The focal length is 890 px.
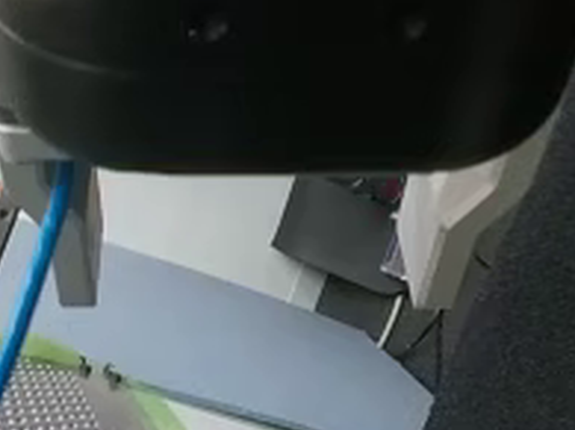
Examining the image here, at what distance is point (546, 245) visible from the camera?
890 millimetres

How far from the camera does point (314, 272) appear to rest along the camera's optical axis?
1.635 metres

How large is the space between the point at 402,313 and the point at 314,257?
20.0cm

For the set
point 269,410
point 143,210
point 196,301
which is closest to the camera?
point 269,410

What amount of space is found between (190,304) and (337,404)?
0.268 meters

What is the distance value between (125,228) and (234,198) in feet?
0.656

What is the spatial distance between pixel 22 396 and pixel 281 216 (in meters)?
0.995

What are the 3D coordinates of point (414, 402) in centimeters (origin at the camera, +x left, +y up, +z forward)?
(-16.7, -24.8, 120.8)

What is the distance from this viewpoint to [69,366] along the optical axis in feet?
2.618

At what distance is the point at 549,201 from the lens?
0.910 meters

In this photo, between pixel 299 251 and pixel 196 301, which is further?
pixel 299 251

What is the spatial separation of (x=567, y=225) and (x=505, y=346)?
12.7 cm

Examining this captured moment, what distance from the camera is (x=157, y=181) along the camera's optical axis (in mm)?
1530

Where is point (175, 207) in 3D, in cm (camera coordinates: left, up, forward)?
(19.4, 1.3, 154.4)

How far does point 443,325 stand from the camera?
1337mm

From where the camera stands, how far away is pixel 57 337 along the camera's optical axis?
0.881 meters

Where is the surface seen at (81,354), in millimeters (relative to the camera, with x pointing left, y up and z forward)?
(197, -135, 841)

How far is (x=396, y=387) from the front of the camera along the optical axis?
1245mm

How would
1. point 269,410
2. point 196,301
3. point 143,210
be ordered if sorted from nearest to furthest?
point 269,410 < point 196,301 < point 143,210

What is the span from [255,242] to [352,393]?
521 millimetres

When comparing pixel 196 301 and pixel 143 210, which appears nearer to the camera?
pixel 196 301

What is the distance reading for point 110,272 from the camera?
1217 millimetres
